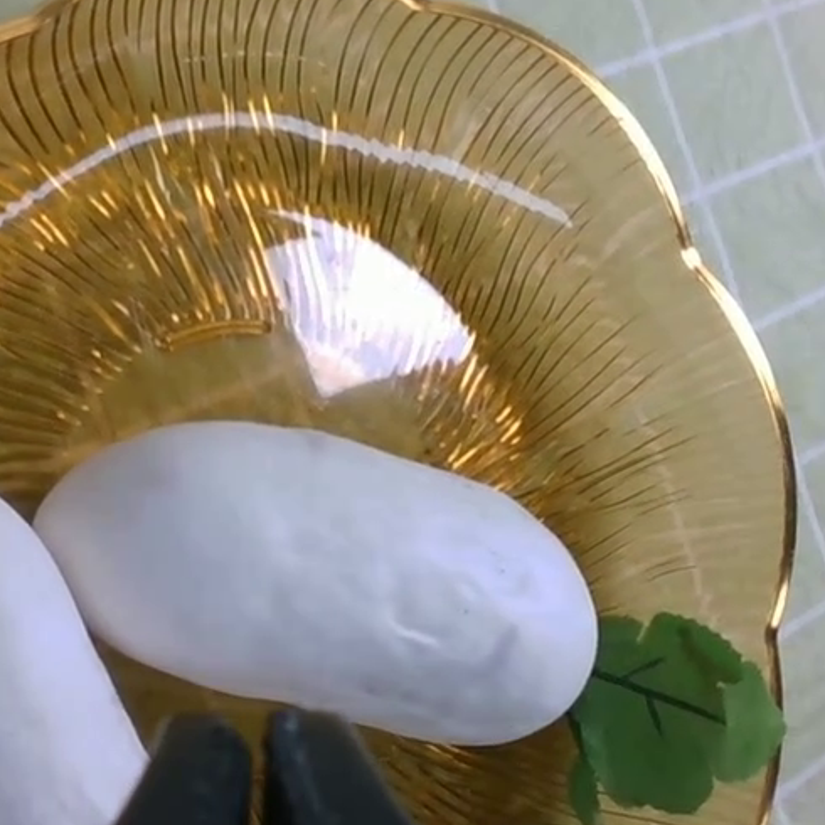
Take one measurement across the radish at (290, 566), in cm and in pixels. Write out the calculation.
Actual span ≈ 12.2 cm
Edges: (40, 507), (594, 639)
Apparent span = √((594 - 40)² + (639 - 507)²) = 570 px
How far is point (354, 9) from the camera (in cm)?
32.3
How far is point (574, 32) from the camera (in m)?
0.402
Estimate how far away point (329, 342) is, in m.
0.354
